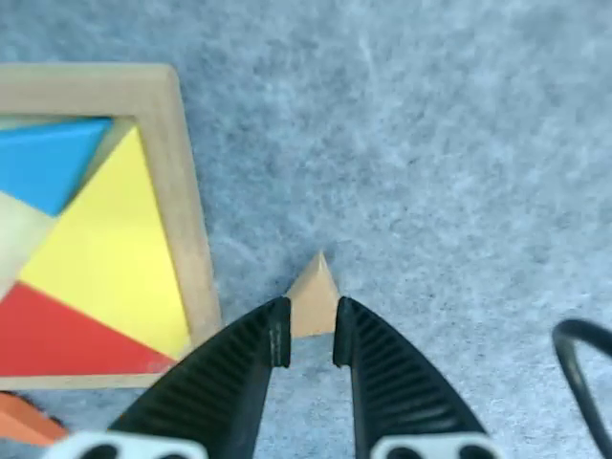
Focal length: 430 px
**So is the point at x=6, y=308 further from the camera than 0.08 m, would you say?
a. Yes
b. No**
a

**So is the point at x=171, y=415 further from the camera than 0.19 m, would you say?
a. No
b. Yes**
a

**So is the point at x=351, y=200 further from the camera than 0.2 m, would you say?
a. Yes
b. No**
b

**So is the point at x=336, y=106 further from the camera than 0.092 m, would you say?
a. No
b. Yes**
b

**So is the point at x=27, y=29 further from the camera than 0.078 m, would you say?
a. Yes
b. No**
a

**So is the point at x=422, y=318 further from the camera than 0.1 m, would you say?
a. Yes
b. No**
a

